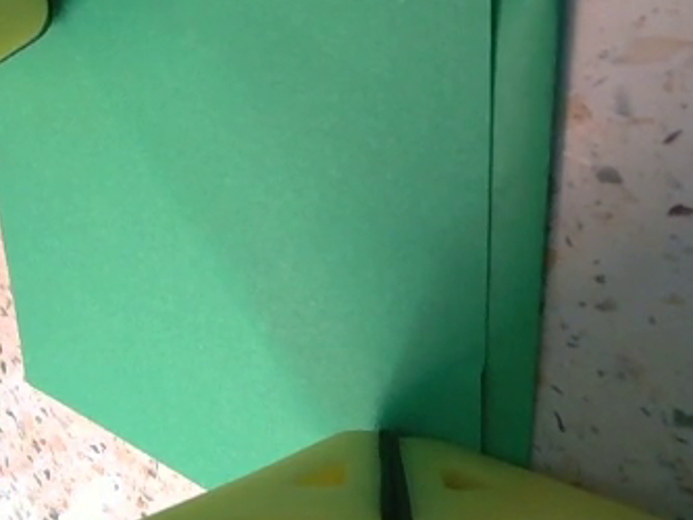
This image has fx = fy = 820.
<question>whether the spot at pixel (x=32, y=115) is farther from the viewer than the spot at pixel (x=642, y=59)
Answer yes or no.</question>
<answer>Yes</answer>
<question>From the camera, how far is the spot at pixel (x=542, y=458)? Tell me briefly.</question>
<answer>Close to 82 mm.</answer>
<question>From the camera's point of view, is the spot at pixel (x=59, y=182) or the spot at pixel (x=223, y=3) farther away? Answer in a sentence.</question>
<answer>The spot at pixel (x=59, y=182) is deeper.</answer>
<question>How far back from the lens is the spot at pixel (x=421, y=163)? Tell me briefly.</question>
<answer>76 mm, roughly.</answer>
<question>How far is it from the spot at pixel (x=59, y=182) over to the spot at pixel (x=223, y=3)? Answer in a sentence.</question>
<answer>It comes to 46 mm.</answer>
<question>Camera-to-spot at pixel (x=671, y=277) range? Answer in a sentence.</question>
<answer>Its depth is about 66 mm.</answer>
